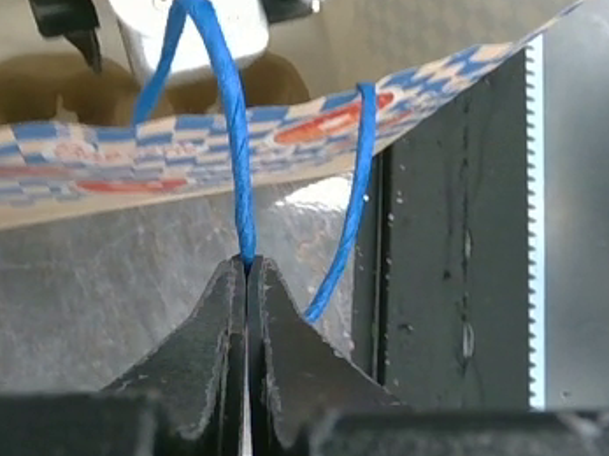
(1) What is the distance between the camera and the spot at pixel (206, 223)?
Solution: 18.8 inches
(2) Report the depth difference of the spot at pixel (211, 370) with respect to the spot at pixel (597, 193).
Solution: -18.9 inches
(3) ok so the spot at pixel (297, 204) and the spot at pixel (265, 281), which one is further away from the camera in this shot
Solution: the spot at pixel (297, 204)
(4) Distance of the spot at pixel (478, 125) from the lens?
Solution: 21.3 inches
